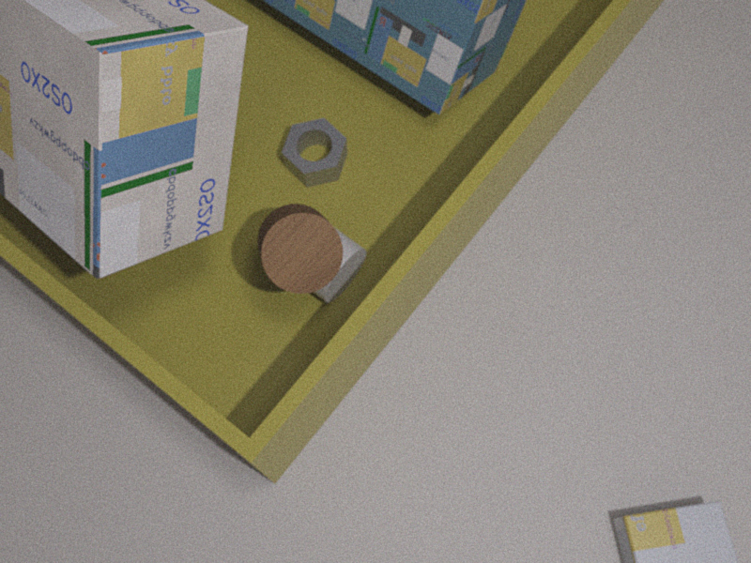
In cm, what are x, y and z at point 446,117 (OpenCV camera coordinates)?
(4.2, -9.7, 47.6)

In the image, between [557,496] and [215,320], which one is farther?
[215,320]

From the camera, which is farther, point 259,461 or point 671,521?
point 671,521

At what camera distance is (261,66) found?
0.491 metres

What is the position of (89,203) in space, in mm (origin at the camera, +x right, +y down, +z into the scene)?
(-108, -30, 305)

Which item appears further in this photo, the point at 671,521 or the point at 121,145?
the point at 671,521

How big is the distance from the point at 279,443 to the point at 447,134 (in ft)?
0.697

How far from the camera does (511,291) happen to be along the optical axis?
1.445ft

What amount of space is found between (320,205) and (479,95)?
4.64 inches

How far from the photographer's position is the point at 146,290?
441 millimetres

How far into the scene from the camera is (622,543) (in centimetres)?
38.7

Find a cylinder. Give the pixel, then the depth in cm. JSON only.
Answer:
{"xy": [299, 249], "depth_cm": 37.0}

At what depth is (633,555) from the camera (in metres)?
0.373

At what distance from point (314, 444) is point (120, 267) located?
14.2cm

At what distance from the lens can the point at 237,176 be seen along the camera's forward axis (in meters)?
0.465

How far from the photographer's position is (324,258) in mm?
373

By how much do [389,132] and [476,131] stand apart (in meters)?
0.051

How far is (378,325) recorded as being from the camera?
382 mm
